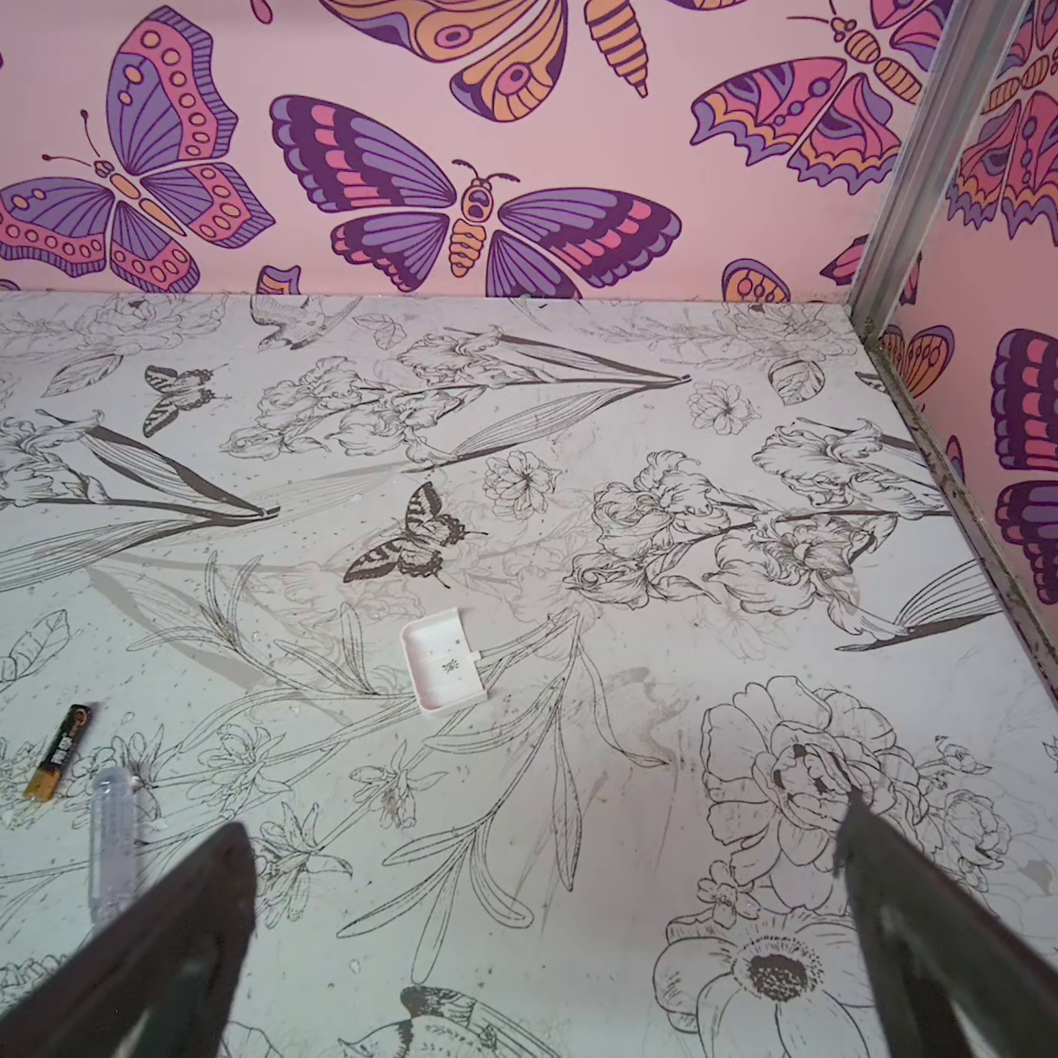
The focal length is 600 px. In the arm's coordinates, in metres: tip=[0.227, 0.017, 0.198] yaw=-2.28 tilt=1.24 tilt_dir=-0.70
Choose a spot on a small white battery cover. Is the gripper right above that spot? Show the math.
Small white battery cover: at (448, 685)
Where the gripper would land: (559, 1025)
Error right in the picture ≈ -0.057 m
Error up in the picture ≈ 0.136 m
Picture right, in the arm's axes = (cos(yaw), sin(yaw)) = (cos(-2.28), sin(-2.28)) = (-0.651, -0.759)
Picture up, in the arm's axes = (-sin(yaw), cos(yaw)) = (0.759, -0.651)
Move = error right · picture right + error up · picture up = -0.057 · (-0.651, -0.759) + 0.136 · (0.759, -0.651) = (0.140, -0.045) m
Target = tip + move = (0.227, 0.017) + (0.140, -0.045) = (0.367, -0.028) m
Distance to move = √(0.140² + (-0.045)²) = 0.147 m
Lined up (within 0.02 m)? 0.147 ≥ 0.02, so no
